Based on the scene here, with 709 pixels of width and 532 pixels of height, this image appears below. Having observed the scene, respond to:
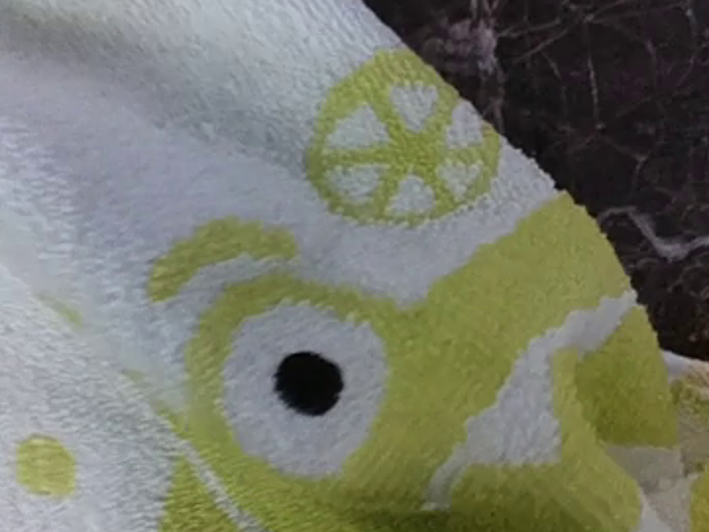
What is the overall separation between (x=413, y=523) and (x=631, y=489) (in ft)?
0.13

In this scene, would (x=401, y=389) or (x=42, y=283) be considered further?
(x=42, y=283)

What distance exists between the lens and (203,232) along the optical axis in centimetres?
10.8

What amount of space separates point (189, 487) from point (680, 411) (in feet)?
0.30

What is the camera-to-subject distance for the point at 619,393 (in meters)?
0.10

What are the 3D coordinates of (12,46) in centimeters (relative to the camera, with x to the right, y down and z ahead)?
(-6.0, -3.8, 10.3)

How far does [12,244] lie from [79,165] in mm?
19

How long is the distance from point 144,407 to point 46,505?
30mm

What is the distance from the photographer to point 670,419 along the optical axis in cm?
10.8

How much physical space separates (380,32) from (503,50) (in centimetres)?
2.4

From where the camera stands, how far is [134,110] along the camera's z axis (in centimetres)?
10.6

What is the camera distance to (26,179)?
4.13 inches

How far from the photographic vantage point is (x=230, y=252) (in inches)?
4.25

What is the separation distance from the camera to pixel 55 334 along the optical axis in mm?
111

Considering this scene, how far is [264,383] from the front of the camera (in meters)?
0.11

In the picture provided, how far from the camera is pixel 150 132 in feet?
0.35

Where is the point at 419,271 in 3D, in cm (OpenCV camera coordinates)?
(1.0, 0.1, 9.9)

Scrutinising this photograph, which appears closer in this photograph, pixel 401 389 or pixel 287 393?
pixel 401 389

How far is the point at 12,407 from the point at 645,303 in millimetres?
119

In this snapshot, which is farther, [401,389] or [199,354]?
[199,354]

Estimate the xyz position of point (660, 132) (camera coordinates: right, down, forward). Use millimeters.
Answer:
(58, -25, 116)
